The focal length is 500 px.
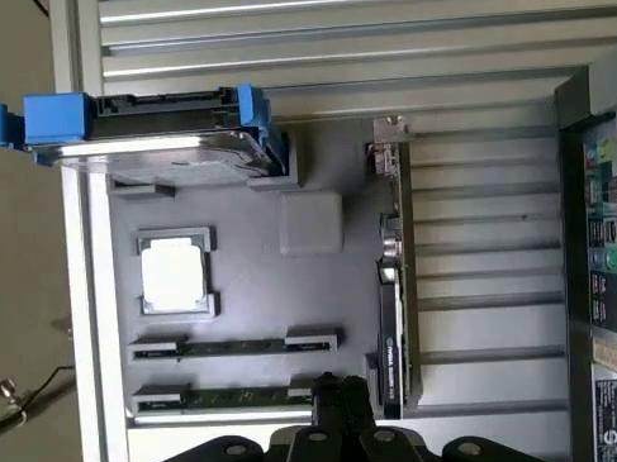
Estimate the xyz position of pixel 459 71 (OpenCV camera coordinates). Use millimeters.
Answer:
(107, -113, 360)

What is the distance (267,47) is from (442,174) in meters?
0.16

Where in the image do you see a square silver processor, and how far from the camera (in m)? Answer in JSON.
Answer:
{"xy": [176, 272], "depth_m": 0.344}

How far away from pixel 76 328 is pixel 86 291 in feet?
0.10

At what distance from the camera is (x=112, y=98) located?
212 mm

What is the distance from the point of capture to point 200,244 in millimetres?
347

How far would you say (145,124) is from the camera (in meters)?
0.21

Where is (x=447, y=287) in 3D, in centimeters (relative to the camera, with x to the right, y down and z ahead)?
(10.0, 4.1, 36.0)

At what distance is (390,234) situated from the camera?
28.4 centimetres

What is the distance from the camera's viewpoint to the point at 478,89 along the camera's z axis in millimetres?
359

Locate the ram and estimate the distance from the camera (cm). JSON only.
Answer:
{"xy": [390, 293], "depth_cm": 27.9}

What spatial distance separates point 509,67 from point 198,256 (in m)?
0.26

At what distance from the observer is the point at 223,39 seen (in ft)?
1.22

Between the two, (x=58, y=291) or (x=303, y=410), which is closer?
(x=303, y=410)

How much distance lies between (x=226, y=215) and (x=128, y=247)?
0.07m

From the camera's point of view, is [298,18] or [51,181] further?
[51,181]

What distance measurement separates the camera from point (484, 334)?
0.36 meters

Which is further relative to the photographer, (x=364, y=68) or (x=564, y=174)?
(x=364, y=68)

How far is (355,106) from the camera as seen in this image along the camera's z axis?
363 mm
